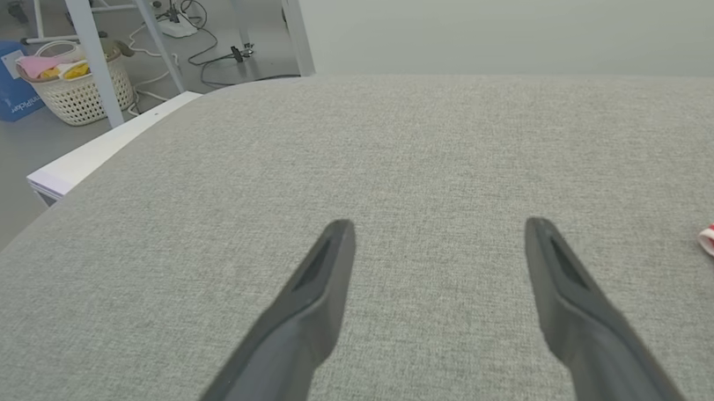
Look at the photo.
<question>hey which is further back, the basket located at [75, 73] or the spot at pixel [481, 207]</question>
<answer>The basket located at [75, 73]</answer>
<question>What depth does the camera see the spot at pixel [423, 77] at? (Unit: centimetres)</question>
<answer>About 41.0 cm</answer>
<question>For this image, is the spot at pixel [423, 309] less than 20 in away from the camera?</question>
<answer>Yes</answer>
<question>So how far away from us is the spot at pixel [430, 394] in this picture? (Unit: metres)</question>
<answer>About 0.168 m</answer>
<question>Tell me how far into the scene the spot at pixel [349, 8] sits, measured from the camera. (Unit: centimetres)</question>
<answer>About 64.8 cm</answer>
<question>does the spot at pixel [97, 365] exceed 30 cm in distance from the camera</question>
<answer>No</answer>
